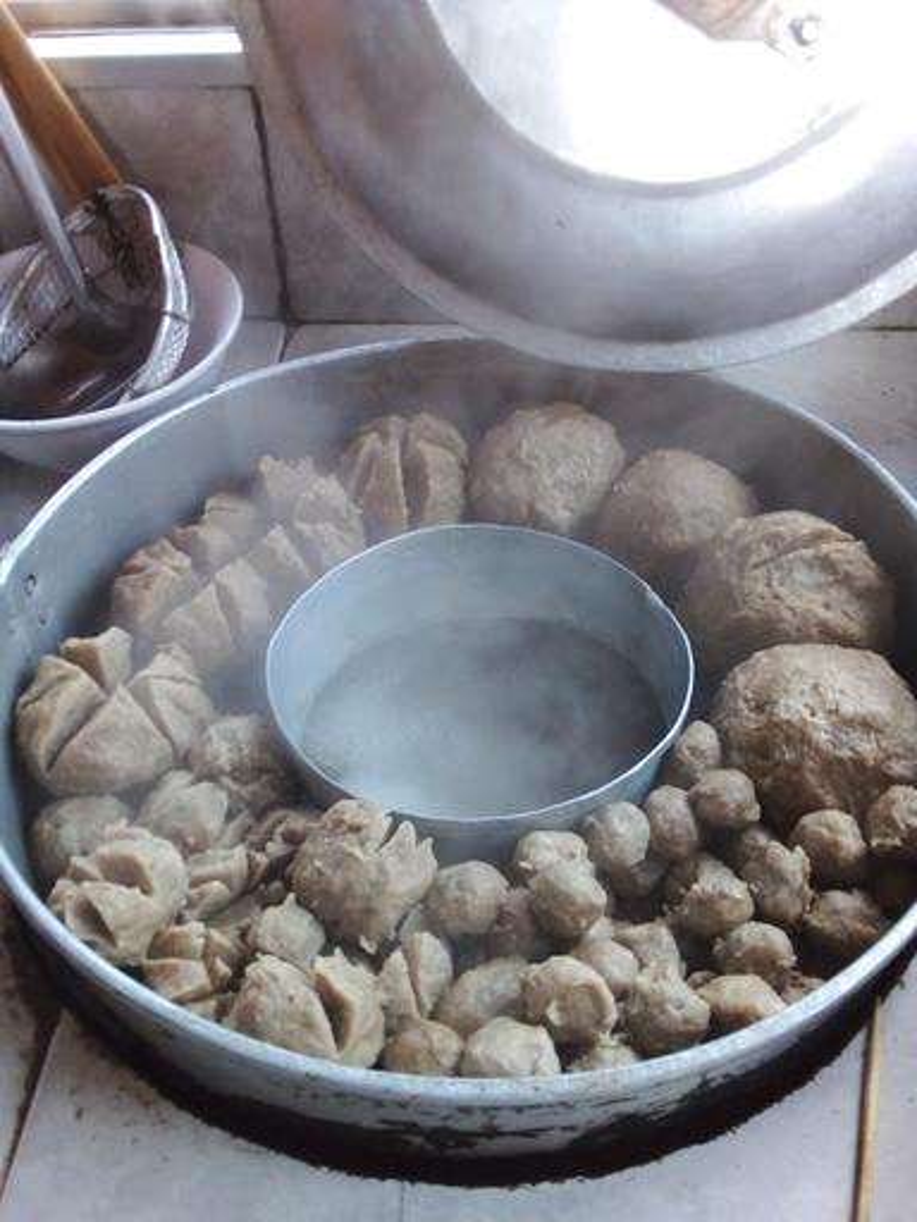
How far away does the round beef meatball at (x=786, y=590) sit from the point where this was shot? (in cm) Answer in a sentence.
The distance from the camera to the round beef meatball at (x=786, y=590) is 85.3 cm.
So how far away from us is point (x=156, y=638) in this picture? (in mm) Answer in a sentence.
Looking through the camera, point (x=156, y=638) is about 882 mm away.
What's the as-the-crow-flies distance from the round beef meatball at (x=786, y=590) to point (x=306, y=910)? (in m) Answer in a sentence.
The straight-line distance between the round beef meatball at (x=786, y=590) and point (x=306, y=910) is 0.238 m.
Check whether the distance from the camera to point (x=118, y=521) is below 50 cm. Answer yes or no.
no
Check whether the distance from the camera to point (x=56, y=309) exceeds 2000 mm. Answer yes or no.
no
